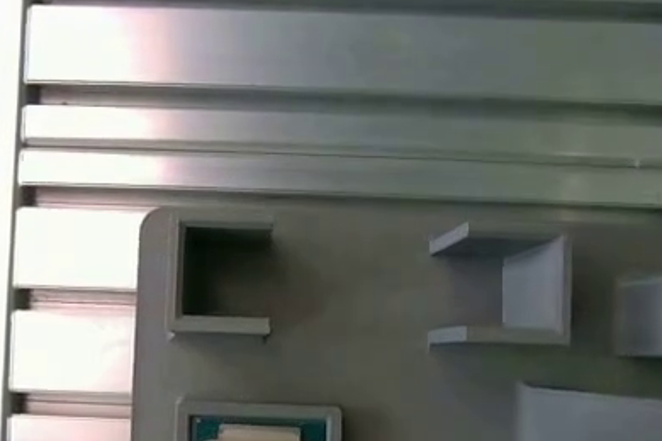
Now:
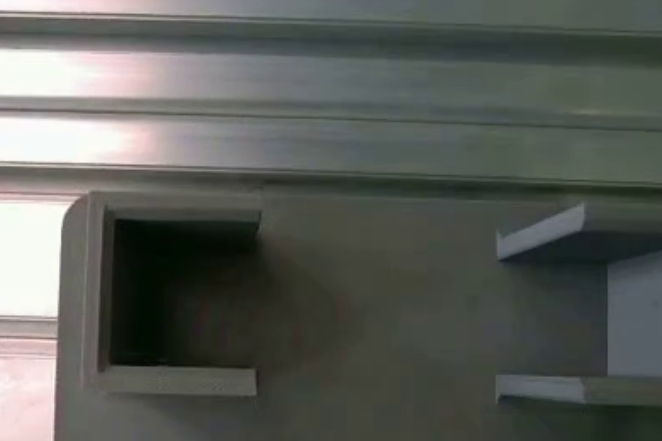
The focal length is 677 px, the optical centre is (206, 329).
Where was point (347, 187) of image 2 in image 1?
[326, 201]
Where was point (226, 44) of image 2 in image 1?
[244, 103]
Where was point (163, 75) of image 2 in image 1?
[202, 125]
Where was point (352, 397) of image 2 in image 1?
[327, 343]
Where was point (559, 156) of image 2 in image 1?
[471, 181]
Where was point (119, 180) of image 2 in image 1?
[171, 196]
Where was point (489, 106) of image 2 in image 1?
[424, 146]
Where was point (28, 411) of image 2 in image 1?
[109, 353]
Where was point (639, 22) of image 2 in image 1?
[527, 89]
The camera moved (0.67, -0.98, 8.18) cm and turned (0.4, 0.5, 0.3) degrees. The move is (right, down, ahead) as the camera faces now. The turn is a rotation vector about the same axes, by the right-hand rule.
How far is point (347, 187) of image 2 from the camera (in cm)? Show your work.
In image 1: (326, 201)
Lens distortion: small
Corrected for the turn = (326, 201) rotated by (-0.4, -0.5, -0.3) degrees = (319, 205)
Parallax in x = 319 − 347 = -28 px
Pixels from centre = 319 − 206 = 113 px
Depth = (focal length × move right − pixels from centre × move ahead) / parallax = (677 × 0.67 − 113 × 8.18) / (-28) = (453.59 − 924.34) / (-28) = -470.75 / (-28) = 16.8 cm
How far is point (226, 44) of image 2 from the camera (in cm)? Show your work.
In image 1: (244, 103)
Lens distortion: small
Corrected for the turn = (244, 103) rotated by (-0.4, -0.5, -0.3) degrees = (237, 108)
Parallax in y = 108 − 44 = 64 px
Pixels from centre = 108 − 329 = -221 px
Depth = (focal length × move down − pixels from centre × move ahead) / parallax = (677 × (-0.98) − (-221) × 8.18) / 64 = (-663.46 − (-1807.78)) / 64 = 1144.32 / 64 = 17.9 cm
